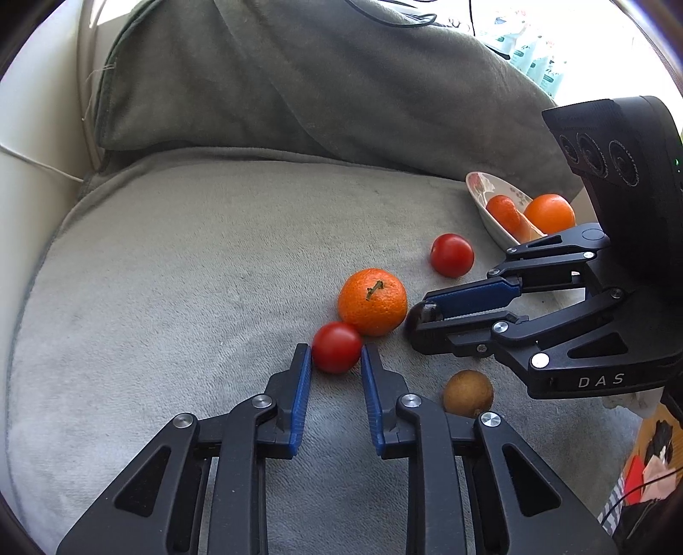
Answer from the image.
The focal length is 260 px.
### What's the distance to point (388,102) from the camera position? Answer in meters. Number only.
0.208

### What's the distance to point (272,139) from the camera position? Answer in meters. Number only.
0.232

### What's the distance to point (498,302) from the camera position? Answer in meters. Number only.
0.127

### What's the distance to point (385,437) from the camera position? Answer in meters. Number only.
0.068

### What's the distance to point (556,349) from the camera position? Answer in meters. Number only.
0.068

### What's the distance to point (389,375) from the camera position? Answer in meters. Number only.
0.094

